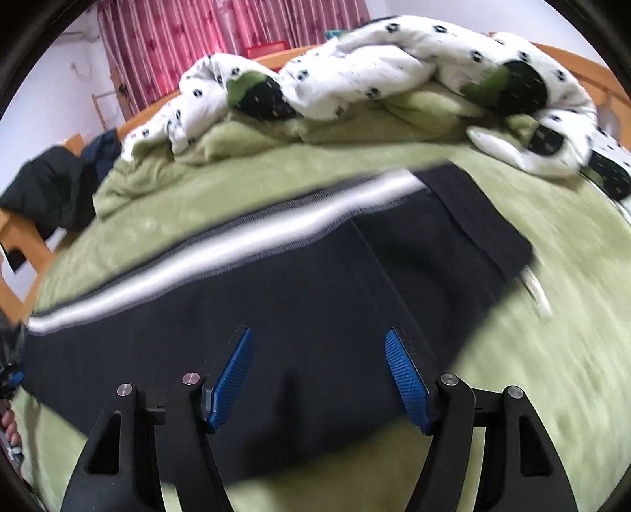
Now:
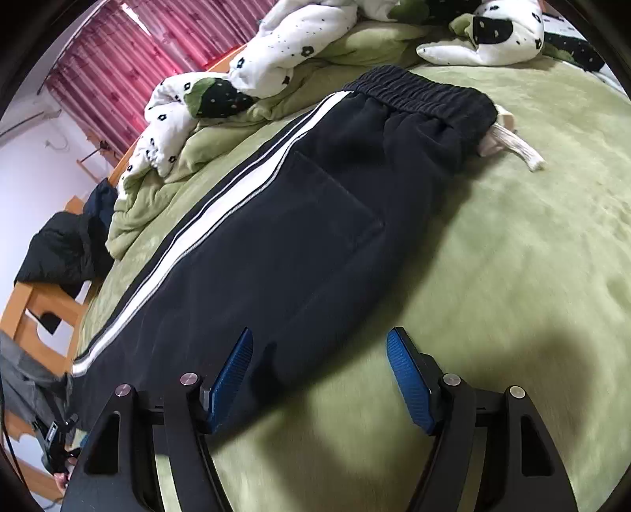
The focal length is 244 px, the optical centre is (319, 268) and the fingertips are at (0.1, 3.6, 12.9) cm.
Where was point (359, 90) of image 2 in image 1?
[433, 190]
